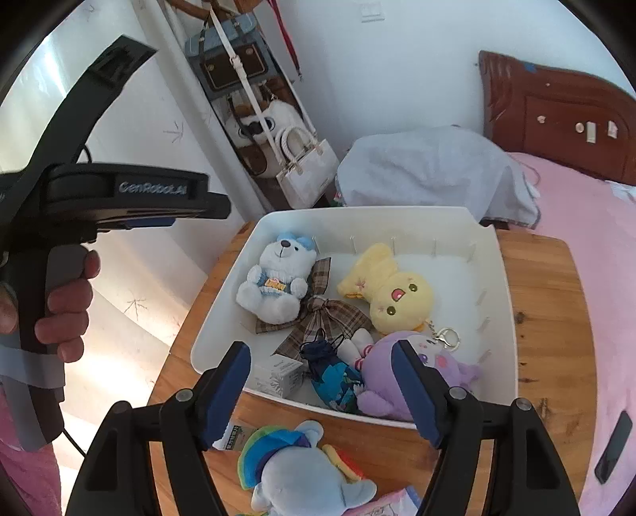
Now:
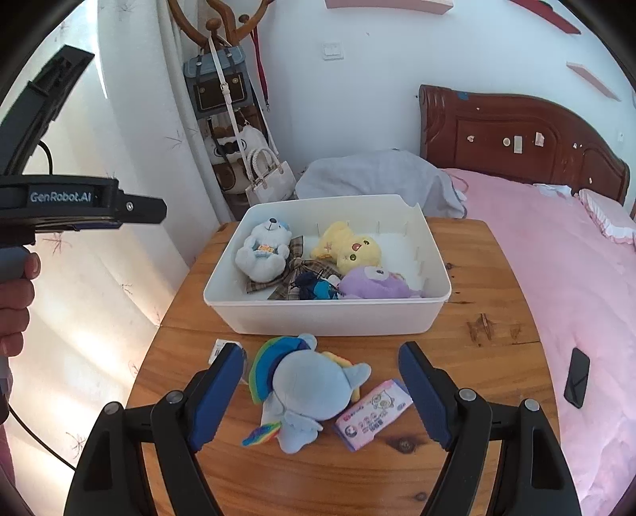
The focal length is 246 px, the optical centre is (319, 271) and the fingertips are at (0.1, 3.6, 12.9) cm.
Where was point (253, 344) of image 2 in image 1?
[251, 412]
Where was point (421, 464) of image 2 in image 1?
out of view
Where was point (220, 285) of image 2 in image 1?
[217, 332]
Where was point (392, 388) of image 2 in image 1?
[400, 503]
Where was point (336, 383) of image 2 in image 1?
[330, 497]
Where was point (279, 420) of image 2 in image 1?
[266, 511]
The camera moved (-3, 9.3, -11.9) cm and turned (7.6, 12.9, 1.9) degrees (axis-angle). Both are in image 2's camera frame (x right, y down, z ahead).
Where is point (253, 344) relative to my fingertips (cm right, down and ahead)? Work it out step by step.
In image 1: (251, 412)
Lens distortion: too large to triangulate
Estimated depth: about 32.4 cm
Right of the camera: about -9.2 cm
Down from the camera: about 10.2 cm
From the fingertips = (right, down, depth) - fingertips = (-9.2, 10.2, 32.4) - (0.1, 3.6, 12.9) = (-9.3, 6.6, 19.5) cm
If I closed now, would that point be between the fingertips? no
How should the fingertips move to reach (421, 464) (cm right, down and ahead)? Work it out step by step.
In image 1: out of view, so can't triangulate
Estimated depth: about 18.8 cm
Right of the camera: about 11.2 cm
Down from the camera: about 21.1 cm
From the fingertips = (right, down, depth) - fingertips = (11.2, 21.1, 18.8) - (0.1, 3.6, 12.9) = (11.1, 17.5, 5.9) cm
If I closed now, would that point be between the fingertips? no
